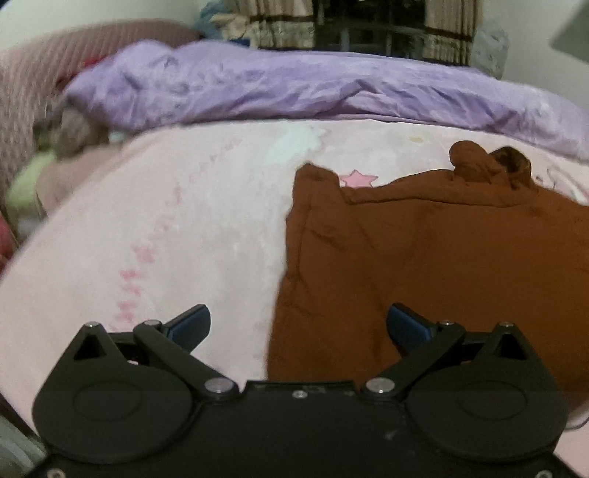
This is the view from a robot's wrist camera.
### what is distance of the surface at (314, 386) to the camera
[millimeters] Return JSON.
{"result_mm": 61}

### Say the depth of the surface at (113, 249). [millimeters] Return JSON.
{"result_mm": 265}

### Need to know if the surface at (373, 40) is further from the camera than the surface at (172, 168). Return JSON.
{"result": true}

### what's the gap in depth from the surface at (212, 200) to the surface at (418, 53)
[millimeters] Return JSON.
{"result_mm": 1729}

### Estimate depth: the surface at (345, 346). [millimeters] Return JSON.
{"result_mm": 173}

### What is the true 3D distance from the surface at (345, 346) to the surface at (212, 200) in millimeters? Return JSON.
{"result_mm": 236}

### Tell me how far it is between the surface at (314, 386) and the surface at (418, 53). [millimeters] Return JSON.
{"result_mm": 2980}

